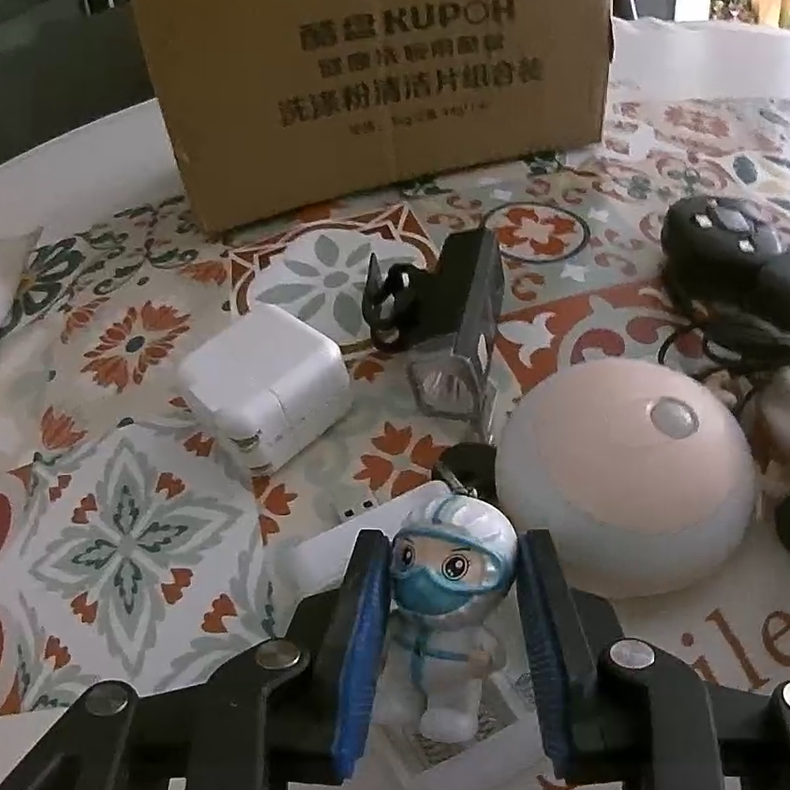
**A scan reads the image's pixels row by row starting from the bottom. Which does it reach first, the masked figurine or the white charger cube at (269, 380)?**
the masked figurine

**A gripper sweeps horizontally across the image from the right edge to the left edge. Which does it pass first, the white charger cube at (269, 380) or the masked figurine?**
the masked figurine

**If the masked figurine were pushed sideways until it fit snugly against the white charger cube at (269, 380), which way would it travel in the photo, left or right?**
left

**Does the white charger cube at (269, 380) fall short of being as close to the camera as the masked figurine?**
yes

